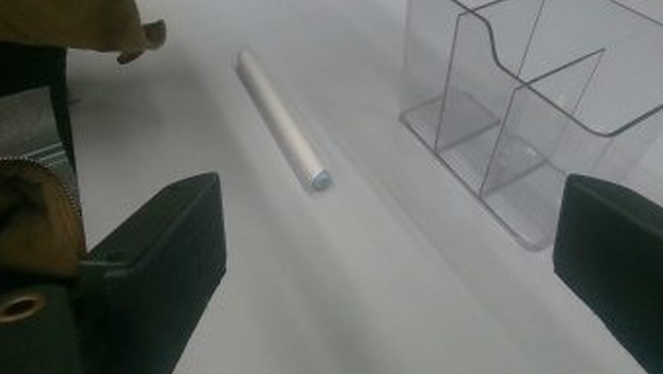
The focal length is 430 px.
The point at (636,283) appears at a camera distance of 2.7in.
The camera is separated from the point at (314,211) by 9.6in.
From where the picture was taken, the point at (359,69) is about 12.8in away.
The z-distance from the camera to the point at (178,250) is 2.9in.
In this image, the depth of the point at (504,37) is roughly 8.6in.
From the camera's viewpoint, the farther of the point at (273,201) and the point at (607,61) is the point at (273,201).
